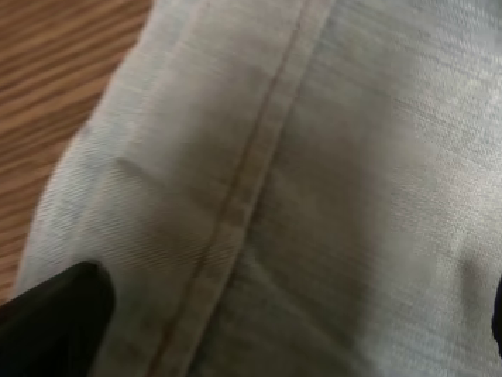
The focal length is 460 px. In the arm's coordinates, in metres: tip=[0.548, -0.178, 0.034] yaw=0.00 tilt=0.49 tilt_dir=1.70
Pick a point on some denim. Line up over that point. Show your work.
Denim: at (423, 106)
Spot straight below the gripper: (306, 250)
Offset right in the picture ≈ 0.032 m
Offset up in the picture ≈ 0.041 m
Picture right, in the arm's axes = (cos(yaw), sin(yaw)) = (cos(0.00), sin(0.00)) = (1.000, 0.000)
Picture up, in the arm's axes = (-sin(yaw), cos(yaw)) = (0.000, 1.000)
Move = offset right × picture right + offset up × picture up = 0.032 × (1.000, 0.000) + 0.041 × (0.000, 1.000) = (0.032, 0.041) m
New position = tip + move = (0.548, -0.178) + (0.032, 0.041) = (0.580, -0.137) m
Length of the move = √(0.032² + 0.041²) = 0.052 m
Lined up to begin with (within 0.02 m)? 0.052 ≥ 0.02, so no
